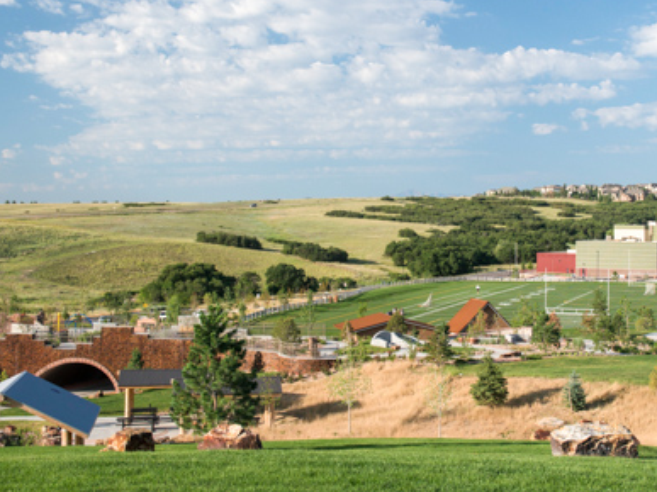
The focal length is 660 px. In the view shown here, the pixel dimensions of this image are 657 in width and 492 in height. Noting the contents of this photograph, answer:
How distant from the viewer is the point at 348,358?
32109 mm

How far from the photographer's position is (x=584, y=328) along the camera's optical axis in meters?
47.4

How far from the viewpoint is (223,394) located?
82.0ft

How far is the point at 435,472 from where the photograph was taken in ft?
29.7

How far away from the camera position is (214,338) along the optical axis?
25.6 meters

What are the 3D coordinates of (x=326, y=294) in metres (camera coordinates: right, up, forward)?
(-0.19, -5.26, 70.78)

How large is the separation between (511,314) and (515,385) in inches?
1291

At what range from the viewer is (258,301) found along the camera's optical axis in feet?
220

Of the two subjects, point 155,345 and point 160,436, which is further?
point 155,345

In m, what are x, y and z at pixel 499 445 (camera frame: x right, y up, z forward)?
(4.02, -4.70, 15.38)

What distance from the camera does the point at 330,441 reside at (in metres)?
16.6

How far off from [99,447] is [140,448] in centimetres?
357

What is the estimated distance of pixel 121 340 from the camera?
39.7m

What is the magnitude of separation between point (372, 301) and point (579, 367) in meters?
38.6

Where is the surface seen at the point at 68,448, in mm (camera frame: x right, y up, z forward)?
(-6115, -4788, 15405)

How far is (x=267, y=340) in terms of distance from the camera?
142 feet

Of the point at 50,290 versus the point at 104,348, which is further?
the point at 50,290

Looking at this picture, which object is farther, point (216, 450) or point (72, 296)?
point (72, 296)

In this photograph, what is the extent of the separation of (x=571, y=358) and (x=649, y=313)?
15.6 m

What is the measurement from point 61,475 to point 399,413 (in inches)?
809

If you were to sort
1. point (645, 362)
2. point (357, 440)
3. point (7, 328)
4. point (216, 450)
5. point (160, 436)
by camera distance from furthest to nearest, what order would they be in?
point (7, 328)
point (645, 362)
point (160, 436)
point (357, 440)
point (216, 450)

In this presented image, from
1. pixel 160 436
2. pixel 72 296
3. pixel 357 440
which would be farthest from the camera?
pixel 72 296

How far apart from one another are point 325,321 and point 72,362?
23464 mm
